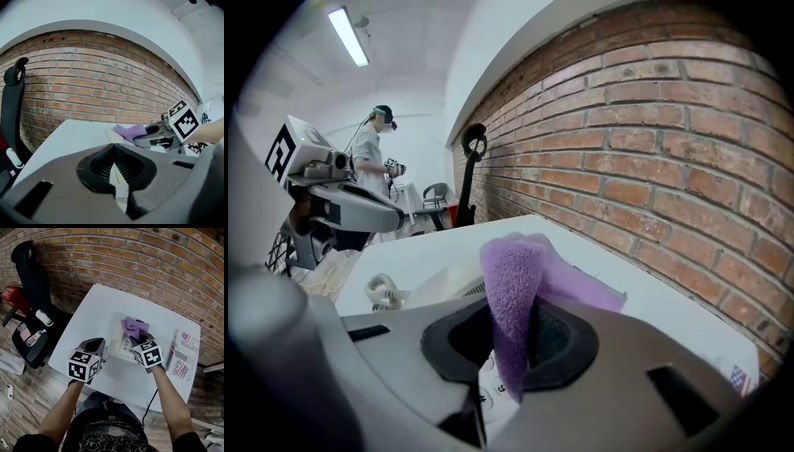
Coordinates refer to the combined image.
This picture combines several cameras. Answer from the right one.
The range from the camera to the spot at (414,197) is 2.58 m.
Measured from the camera, the spot at (475,169) is 1.19 m away.
Relative to the camera, the purple cloth at (511,275) sits at a depth of 0.08 m.
